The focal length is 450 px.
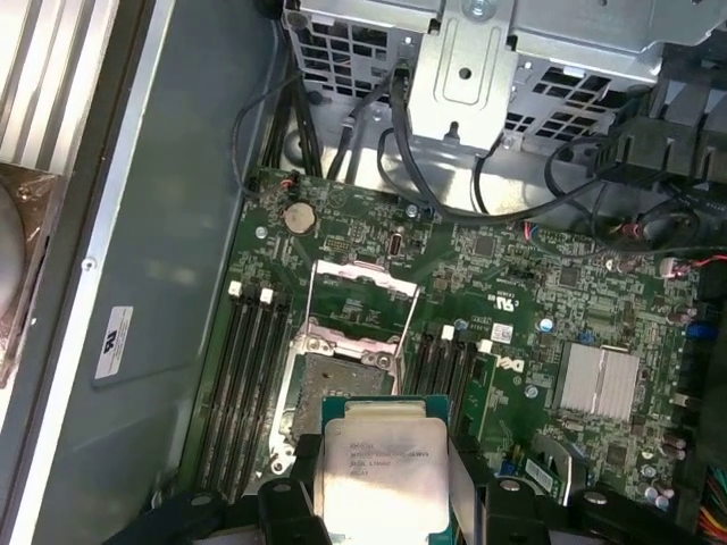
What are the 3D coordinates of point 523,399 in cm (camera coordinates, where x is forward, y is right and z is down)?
(28.9, 10.4, 7.8)

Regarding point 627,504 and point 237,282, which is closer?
point 627,504

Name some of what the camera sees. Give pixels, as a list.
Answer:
- cpu cover [367, 276]

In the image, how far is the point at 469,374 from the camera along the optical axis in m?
0.284

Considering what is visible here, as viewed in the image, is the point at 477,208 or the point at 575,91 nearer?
the point at 575,91

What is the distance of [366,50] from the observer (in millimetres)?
253

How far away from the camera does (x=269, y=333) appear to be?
0.293 m

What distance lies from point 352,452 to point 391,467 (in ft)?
0.046

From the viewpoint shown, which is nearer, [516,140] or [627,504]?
[627,504]

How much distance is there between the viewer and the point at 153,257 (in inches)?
7.73

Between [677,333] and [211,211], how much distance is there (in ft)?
0.990

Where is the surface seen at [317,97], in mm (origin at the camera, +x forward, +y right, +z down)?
(318, -31, -128)

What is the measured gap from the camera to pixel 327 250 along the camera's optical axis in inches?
11.75

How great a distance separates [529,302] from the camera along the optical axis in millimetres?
293

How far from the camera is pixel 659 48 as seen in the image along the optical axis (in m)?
0.223

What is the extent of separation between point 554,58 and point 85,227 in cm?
22.4

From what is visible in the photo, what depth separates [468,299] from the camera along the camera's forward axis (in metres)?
0.295

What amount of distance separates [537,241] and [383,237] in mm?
102
